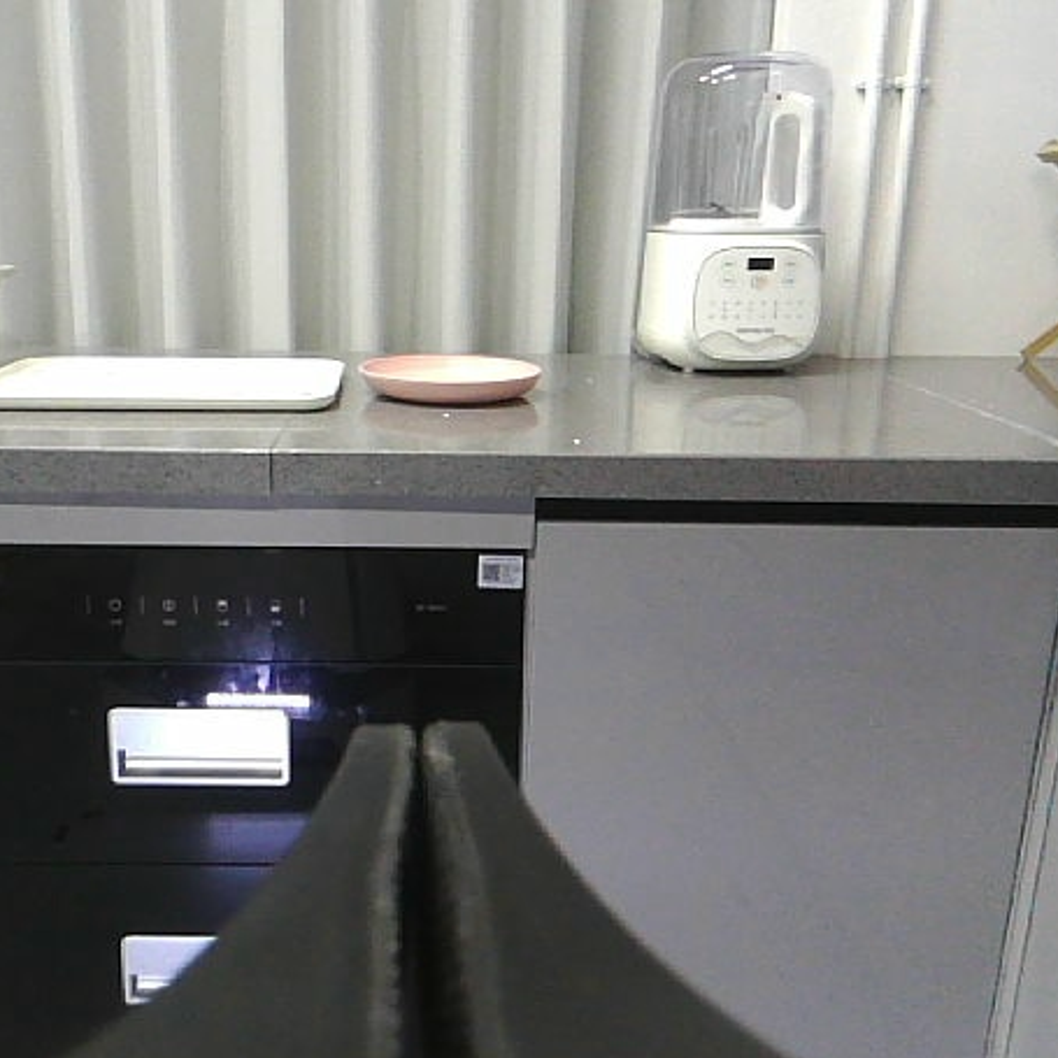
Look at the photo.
the white machine at (731, 268) real-world length	1.2 ft
